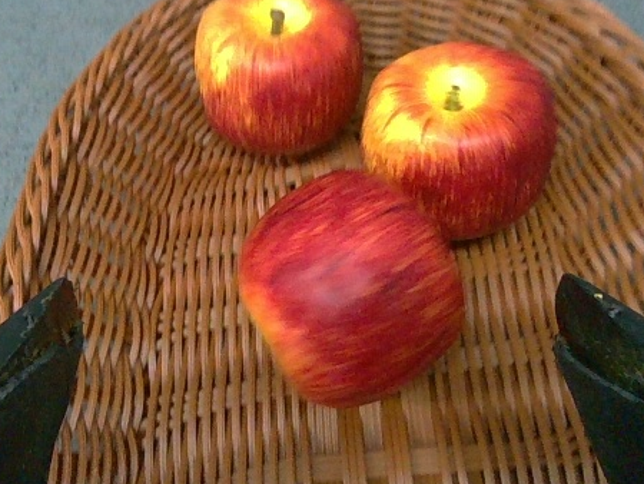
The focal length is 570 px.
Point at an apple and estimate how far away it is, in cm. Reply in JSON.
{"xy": [349, 284], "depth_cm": 15.5}
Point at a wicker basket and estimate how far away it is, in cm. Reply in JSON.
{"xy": [136, 206], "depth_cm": 24.8}
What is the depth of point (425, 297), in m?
0.156
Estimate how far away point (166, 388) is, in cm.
21.7
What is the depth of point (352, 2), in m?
0.278
